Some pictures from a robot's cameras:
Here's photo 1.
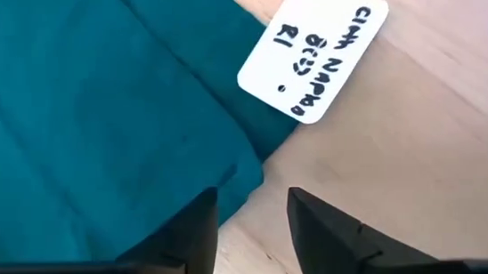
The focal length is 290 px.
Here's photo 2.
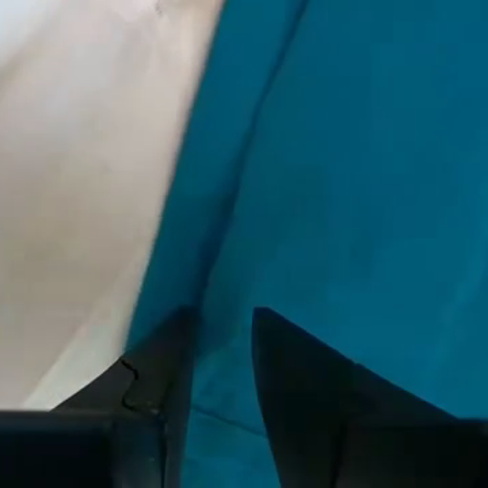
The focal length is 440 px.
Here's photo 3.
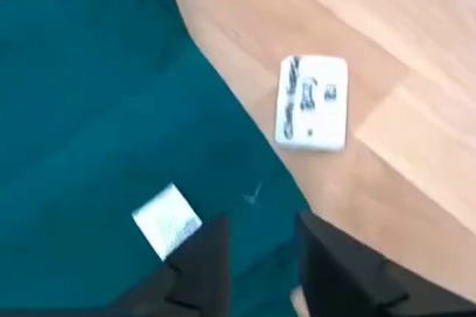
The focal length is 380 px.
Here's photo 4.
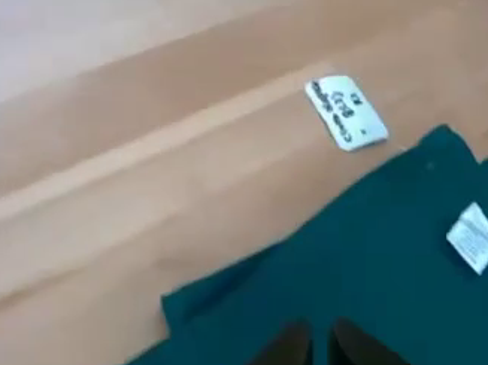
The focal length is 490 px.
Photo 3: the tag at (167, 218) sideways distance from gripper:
Left: 4 cm
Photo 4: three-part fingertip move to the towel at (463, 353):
Right: 8 cm, then down: 7 cm, then forward: 11 cm
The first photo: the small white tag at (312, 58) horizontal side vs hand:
Right
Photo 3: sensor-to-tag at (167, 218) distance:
19 cm
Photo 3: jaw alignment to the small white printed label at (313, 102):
Right: 3 cm, then up: 2 cm
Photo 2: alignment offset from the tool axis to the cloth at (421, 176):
Right: 7 cm, then up: 3 cm
